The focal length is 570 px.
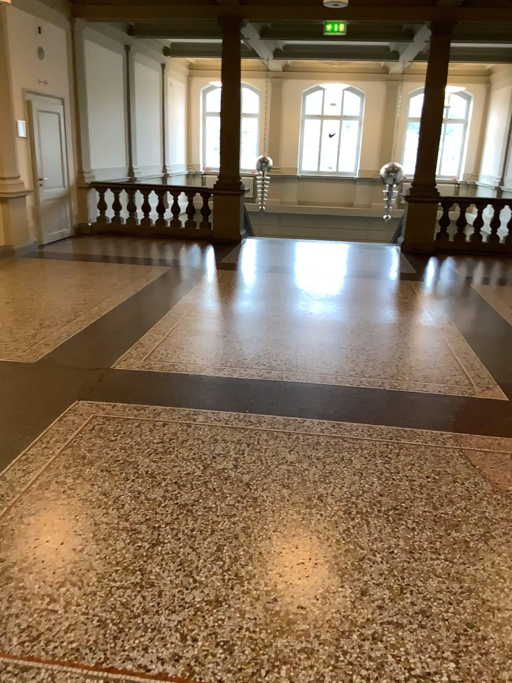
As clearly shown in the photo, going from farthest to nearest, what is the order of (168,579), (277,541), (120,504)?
(120,504)
(277,541)
(168,579)

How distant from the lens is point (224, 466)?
2.84 metres

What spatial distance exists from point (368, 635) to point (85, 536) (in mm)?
1152

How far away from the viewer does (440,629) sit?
74.9 inches

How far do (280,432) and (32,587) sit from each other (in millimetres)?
1554

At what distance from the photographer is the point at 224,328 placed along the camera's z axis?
4980 millimetres

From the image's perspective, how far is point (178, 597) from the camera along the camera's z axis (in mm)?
1993

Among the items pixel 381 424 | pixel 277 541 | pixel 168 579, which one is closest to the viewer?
pixel 168 579

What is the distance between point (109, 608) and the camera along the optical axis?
6.36ft

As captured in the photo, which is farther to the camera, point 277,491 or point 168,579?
point 277,491

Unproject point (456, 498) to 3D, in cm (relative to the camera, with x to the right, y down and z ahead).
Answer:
(93, 76, 262)

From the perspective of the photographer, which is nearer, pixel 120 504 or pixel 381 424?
pixel 120 504

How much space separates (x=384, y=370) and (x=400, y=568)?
2.10 meters

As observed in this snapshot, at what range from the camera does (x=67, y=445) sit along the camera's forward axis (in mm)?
2982

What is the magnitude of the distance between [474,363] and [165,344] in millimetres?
2423

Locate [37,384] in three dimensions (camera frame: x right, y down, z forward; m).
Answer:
(-1.43, 0.33, 3.73)

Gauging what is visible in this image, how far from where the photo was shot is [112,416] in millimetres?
3322

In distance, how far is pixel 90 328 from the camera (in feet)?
15.9

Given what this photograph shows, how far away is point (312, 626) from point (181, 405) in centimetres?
185

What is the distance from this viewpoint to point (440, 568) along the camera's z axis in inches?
85.8

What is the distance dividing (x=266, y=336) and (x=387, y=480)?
2.22 m

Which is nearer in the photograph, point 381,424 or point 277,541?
point 277,541

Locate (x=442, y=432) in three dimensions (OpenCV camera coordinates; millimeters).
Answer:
(1085, 567, 3279)
